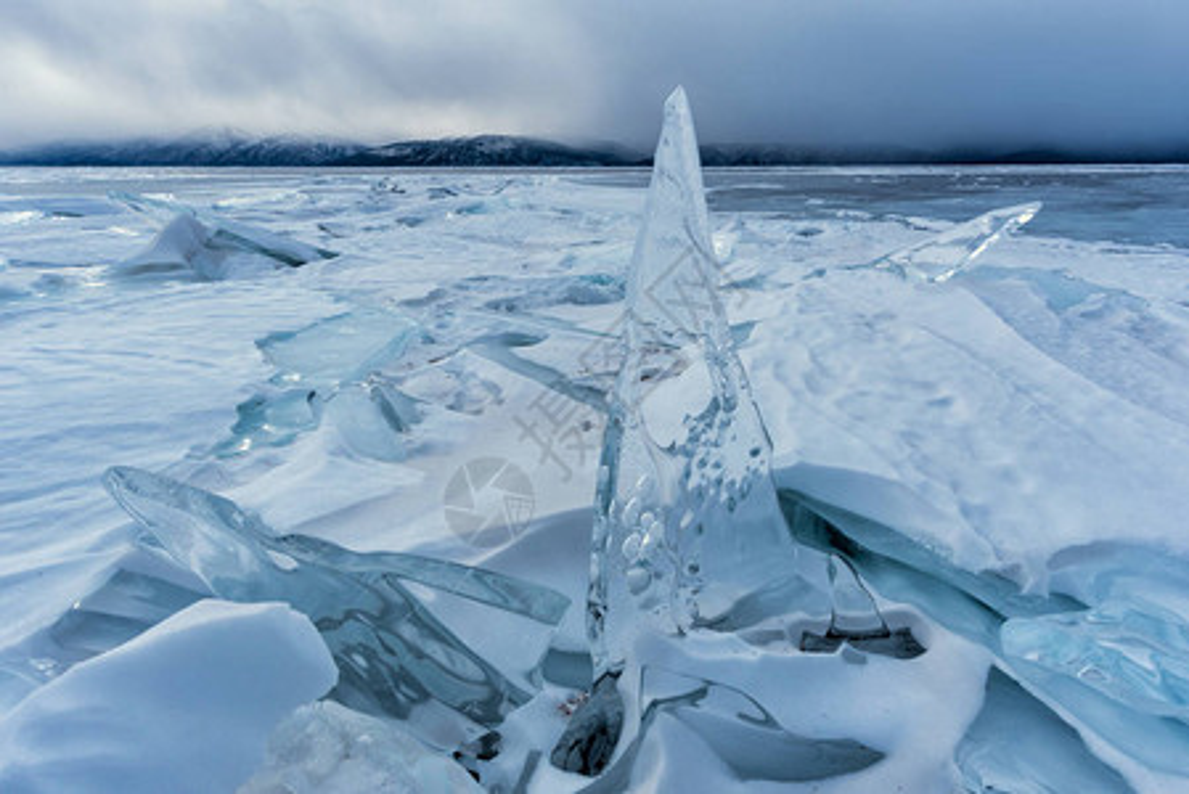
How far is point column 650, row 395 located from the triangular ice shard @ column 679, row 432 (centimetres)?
approximately 9.1 centimetres

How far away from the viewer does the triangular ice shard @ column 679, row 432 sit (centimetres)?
approximately 121.3 centimetres

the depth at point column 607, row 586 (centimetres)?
approximately 111.3 centimetres

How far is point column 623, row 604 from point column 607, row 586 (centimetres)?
approximately 3.3 centimetres

